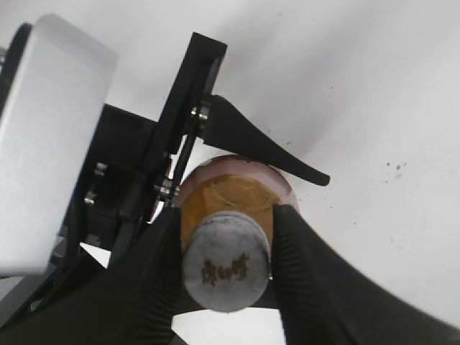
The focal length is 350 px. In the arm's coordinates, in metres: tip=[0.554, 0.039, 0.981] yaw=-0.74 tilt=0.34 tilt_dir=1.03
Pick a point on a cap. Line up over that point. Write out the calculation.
Cap: at (226, 269)
Going straight down, the gripper lands at: (228, 233)
Offset right in the picture ≈ -0.001 m
Offset up in the picture ≈ -0.008 m
Picture right, in the arm's axes = (cos(yaw), sin(yaw)) = (cos(-0.74), sin(-0.74)) = (0.738, -0.674)
Picture up, in the arm's axes = (-sin(yaw), cos(yaw)) = (0.674, 0.738)
Move = offset right × picture right + offset up × picture up = -0.001 × (0.738, -0.674) + (-0.008) × (0.674, 0.738) = (-0.006, -0.005) m
New position = tip + move = (0.554, 0.039) + (-0.006, -0.005) = (0.548, 0.034) m
Distance to move = √((-0.006)² + (-0.005)²) = 0.008 m
Lined up already (within 0.02 m)? 0.008 < 0.02, so yes
